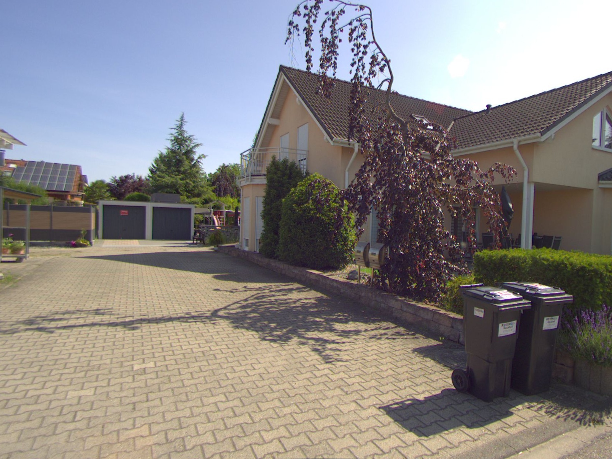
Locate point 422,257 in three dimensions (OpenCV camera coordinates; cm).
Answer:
(209, 48, 662)

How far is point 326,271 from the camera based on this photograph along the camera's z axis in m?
8.55

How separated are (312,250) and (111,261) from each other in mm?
5934

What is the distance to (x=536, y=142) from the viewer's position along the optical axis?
1086 centimetres

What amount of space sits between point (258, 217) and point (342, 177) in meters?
4.03

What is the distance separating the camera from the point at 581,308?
364cm

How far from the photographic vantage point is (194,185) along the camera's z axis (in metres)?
36.3

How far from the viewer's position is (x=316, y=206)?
9019 millimetres

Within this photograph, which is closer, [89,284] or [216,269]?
[89,284]

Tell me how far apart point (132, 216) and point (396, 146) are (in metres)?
23.9

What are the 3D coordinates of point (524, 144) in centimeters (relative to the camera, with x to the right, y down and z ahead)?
(652, -244, 1096)

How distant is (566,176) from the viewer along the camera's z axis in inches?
457

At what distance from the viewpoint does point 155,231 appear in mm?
27005

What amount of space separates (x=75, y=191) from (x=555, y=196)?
55.1 meters

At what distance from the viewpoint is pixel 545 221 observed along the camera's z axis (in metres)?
13.6

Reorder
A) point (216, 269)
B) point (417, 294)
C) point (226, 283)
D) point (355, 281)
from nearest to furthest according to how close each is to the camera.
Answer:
1. point (417, 294)
2. point (355, 281)
3. point (226, 283)
4. point (216, 269)

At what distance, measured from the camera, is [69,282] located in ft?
26.0

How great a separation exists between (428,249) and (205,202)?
32213 millimetres

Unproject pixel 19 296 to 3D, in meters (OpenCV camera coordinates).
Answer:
(-4.87, 1.09, 6.66)

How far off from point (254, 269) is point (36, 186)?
3930 cm

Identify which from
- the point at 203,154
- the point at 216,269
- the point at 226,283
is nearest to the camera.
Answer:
the point at 226,283

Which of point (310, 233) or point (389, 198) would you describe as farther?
point (310, 233)

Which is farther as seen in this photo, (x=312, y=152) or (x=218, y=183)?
(x=218, y=183)
